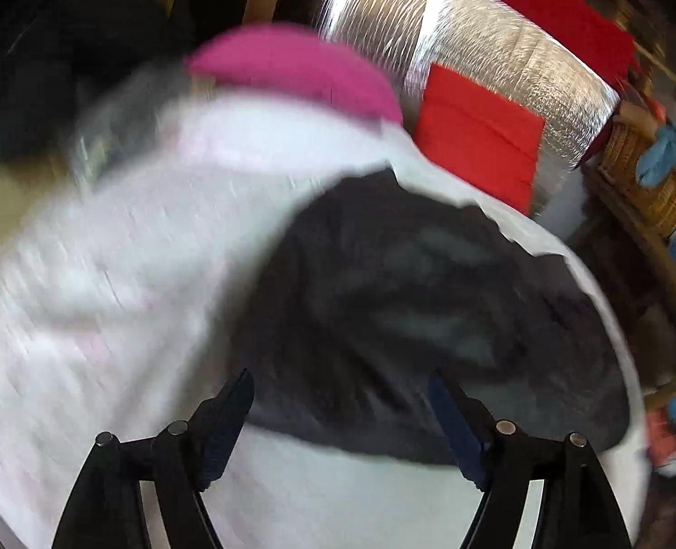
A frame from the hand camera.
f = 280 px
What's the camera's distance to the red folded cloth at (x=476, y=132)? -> About 641 millimeters
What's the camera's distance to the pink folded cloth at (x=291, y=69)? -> About 387 millimeters
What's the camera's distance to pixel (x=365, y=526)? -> About 127 millimeters
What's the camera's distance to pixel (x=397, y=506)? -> About 141 millimeters
